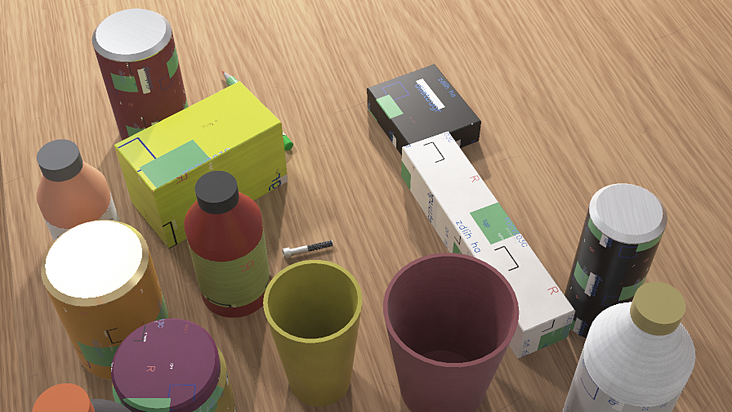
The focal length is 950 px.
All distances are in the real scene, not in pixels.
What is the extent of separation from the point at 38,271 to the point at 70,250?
0.142 metres

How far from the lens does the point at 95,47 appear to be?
78.0 centimetres

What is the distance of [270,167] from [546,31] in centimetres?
34.2

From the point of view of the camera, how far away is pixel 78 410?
50.3cm

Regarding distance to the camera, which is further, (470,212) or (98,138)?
(98,138)

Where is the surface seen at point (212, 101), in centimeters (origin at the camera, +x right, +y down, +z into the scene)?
(-13.0, -8.8, 80.0)

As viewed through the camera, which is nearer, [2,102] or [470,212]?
[470,212]

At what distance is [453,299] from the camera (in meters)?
0.686

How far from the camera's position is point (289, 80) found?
0.926m

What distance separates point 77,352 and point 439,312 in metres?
0.272

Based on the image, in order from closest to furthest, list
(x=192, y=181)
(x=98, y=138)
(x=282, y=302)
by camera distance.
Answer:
(x=282, y=302)
(x=192, y=181)
(x=98, y=138)

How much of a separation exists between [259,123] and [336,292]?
18.6 centimetres

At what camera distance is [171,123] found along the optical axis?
784 millimetres

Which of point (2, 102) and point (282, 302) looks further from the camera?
point (2, 102)

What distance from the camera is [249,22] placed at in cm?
98.1

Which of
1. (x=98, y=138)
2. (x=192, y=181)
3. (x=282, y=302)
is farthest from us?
(x=98, y=138)

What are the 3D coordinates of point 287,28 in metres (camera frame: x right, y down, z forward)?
(-0.080, -0.183, 0.975)

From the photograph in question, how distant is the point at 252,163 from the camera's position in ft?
2.606

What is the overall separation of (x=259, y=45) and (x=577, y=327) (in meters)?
0.437

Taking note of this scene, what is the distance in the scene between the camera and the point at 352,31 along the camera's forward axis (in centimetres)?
97.1

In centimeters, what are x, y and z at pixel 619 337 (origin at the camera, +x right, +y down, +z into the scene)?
(15.6, 8.0, 58.0)

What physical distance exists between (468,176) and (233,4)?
1.182ft

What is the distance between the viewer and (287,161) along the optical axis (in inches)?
33.79
